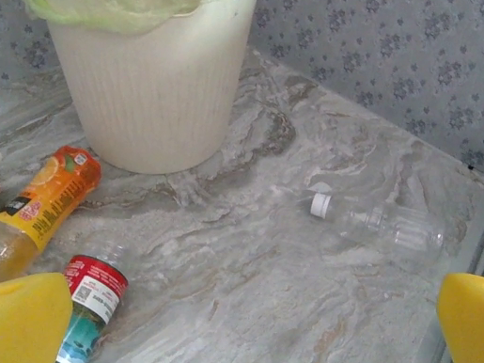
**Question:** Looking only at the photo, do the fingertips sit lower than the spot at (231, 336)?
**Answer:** no

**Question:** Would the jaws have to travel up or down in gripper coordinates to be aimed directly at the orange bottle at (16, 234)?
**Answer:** down

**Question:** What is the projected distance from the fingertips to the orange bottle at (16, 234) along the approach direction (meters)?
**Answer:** 0.227 meters

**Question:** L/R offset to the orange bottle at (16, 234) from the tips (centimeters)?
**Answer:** left 23.8 centimeters

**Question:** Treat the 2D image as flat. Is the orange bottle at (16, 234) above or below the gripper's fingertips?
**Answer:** above

